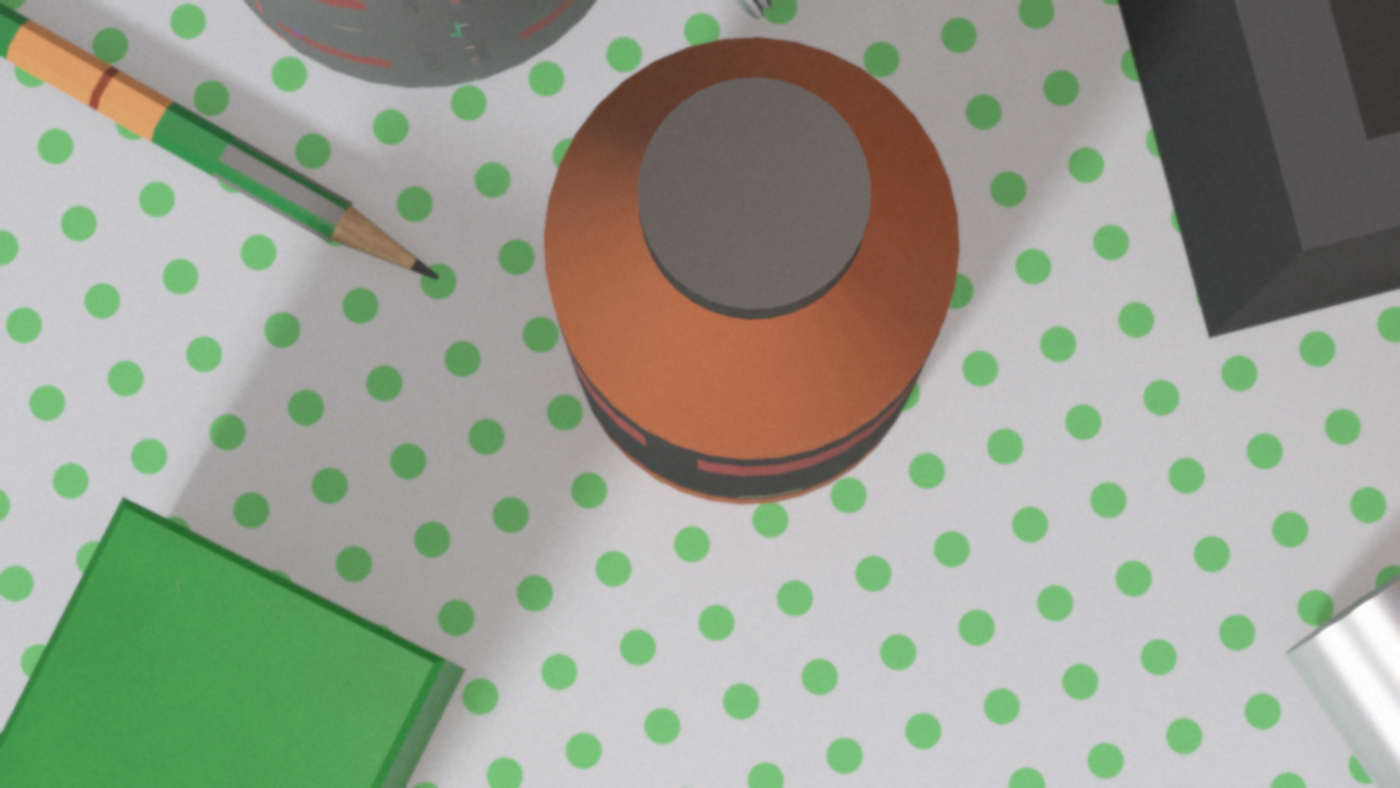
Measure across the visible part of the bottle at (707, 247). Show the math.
Real size ≈ 5.8 cm
Edges: (557, 172), (927, 358)
Apparent size = sqrt((927 - 557)^2 + (358 - 172)^2) = 414 px
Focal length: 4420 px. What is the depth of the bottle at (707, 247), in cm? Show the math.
Distance = focal length * real size / apparent size = 4420 * 5.8 / 414 = 61.9 cm
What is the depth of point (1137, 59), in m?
0.735
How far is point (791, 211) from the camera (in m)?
0.568
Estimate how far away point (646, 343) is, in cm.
60.2
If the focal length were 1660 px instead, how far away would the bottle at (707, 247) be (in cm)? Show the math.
Distance = focal length * real size / apparent size = 1660 * 5.8 / 414 = 23.3 cm
